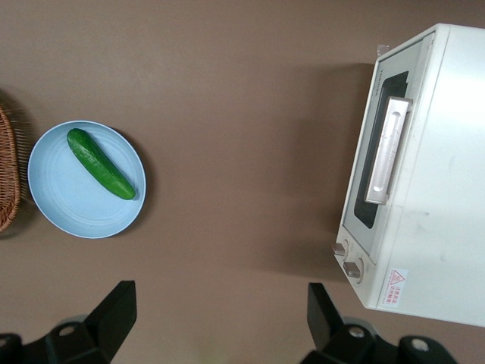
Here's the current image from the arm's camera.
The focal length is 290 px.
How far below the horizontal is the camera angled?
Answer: 79 degrees.
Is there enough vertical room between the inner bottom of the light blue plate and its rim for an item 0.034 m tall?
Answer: No.
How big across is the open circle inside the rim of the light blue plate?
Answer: 0.215 m.
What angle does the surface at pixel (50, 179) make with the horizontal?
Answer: 14 degrees.
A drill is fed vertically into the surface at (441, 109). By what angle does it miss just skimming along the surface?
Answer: 87 degrees.
